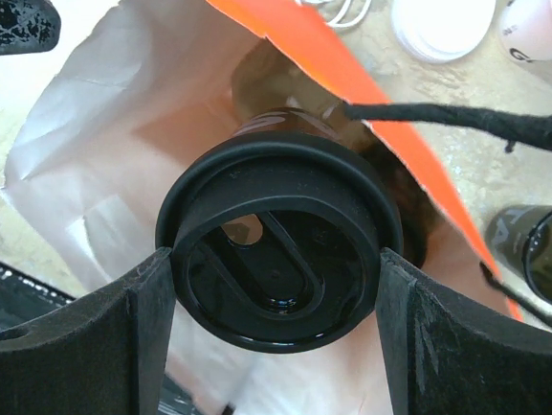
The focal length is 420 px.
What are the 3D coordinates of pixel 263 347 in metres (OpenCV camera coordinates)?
(-0.005, 0.054, 0.159)

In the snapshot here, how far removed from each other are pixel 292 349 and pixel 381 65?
0.334 metres

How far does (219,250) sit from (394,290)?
0.190 feet

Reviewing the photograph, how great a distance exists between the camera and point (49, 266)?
44.2 centimetres

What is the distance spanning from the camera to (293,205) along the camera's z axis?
12.4 centimetres

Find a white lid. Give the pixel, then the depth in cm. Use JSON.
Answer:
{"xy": [440, 13], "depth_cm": 37.6}

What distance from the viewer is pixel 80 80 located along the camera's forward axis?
0.483 ft

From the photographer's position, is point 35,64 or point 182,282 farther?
point 35,64

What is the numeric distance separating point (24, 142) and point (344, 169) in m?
0.117

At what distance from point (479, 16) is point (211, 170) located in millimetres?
357

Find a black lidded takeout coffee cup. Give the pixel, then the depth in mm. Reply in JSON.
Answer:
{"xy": [277, 238], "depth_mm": 138}

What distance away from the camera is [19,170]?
16.1cm

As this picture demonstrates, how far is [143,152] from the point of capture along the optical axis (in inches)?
7.29

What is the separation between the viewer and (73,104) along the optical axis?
0.153 meters

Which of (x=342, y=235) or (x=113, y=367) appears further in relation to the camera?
(x=342, y=235)

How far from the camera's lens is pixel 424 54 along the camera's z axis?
393 mm

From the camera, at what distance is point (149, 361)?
113 millimetres

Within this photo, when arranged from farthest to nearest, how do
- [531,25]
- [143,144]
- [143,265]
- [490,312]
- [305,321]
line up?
[531,25] → [143,144] → [305,321] → [143,265] → [490,312]

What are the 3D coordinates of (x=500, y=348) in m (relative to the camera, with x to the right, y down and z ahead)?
(0.035, 0.022, 0.064)
